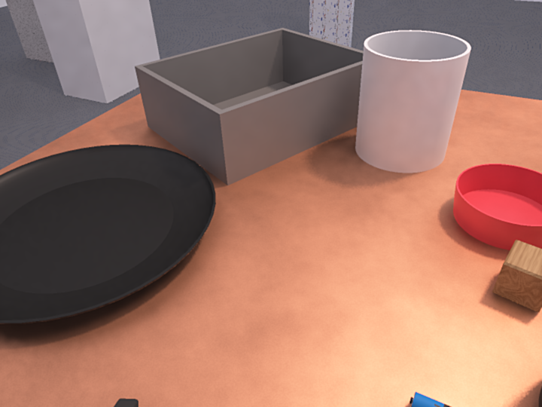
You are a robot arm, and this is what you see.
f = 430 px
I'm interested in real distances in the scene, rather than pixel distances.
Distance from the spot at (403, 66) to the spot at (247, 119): 14.4 centimeters
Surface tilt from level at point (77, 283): 0 deg
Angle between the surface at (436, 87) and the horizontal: 90 deg
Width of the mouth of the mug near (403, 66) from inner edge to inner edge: 8.9 centimeters
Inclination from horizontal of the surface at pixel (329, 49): 90 deg
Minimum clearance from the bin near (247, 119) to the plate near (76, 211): 1.5 centimeters
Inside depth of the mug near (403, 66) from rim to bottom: 10.5 centimeters
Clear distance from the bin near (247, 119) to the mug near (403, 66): 2.0 centimeters
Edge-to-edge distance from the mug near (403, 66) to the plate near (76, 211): 16.1 centimeters
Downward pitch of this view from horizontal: 36 deg
